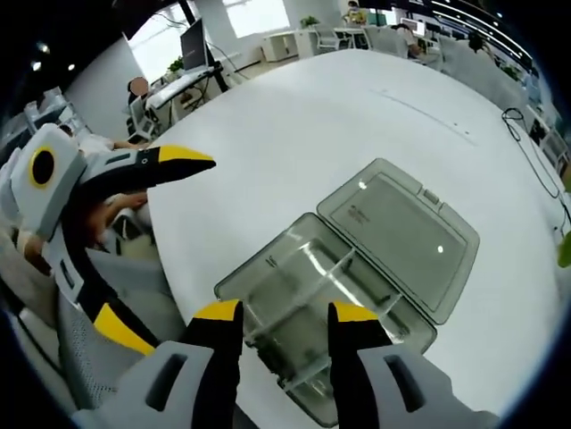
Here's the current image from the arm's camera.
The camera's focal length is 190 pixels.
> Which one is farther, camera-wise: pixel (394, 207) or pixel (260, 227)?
Pixel (260, 227).
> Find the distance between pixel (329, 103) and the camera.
About 0.352 m.
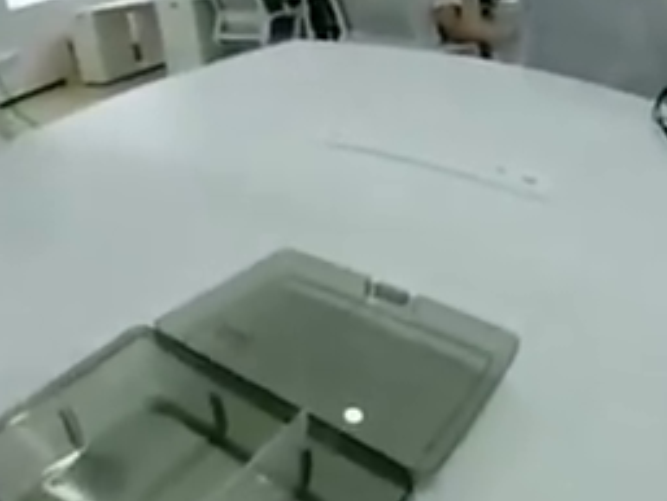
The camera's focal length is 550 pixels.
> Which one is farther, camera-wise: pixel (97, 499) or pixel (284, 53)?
Pixel (284, 53).
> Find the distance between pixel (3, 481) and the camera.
About 0.208 m.
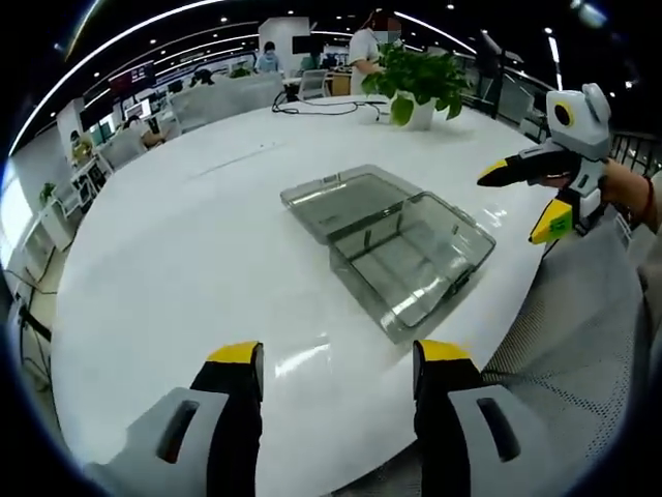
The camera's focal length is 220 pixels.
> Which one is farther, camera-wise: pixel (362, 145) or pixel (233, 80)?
Pixel (233, 80).
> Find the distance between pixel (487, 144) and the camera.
About 0.611 m.
